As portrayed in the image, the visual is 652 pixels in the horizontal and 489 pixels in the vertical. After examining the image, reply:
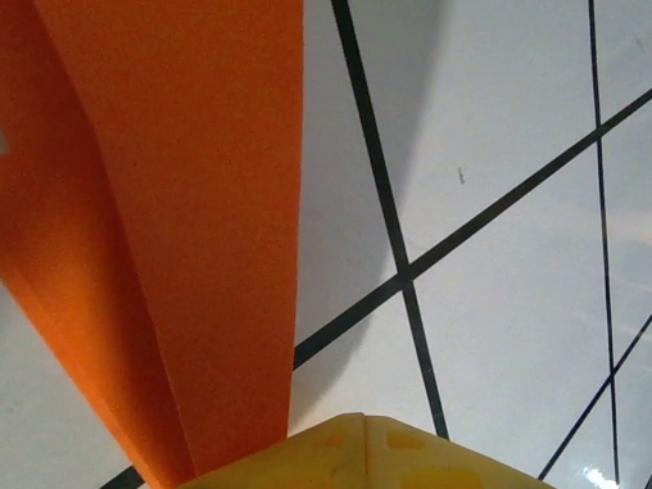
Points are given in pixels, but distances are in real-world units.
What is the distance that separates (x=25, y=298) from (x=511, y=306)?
0.117 meters

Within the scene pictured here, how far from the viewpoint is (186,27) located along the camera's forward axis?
0.069m

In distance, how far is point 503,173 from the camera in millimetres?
128

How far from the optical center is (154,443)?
0.075 meters

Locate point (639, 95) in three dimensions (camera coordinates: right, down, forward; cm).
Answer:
(11.6, -5.5, 18.1)

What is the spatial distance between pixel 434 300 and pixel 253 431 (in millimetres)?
52

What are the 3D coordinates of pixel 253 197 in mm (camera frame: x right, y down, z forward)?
(-11, -7, 79)

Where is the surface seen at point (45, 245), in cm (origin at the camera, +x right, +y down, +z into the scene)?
(-3.4, 0.0, 6.3)

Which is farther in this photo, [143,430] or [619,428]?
[619,428]

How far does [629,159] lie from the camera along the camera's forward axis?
0.596 feet

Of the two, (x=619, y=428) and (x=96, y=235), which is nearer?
(x=96, y=235)

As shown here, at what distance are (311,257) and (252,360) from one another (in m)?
0.021

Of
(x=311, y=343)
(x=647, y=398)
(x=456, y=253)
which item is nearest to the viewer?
(x=311, y=343)

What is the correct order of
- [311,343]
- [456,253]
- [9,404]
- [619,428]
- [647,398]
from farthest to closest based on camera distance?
[647,398] → [619,428] → [456,253] → [311,343] → [9,404]

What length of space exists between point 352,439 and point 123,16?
67mm

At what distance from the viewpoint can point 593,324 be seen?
0.588 ft

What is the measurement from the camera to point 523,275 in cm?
14.1

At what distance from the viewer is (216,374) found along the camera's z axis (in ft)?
0.257

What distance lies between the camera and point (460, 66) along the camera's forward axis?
0.111 meters

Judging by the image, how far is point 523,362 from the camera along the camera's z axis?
0.147 metres

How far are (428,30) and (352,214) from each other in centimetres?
4.2
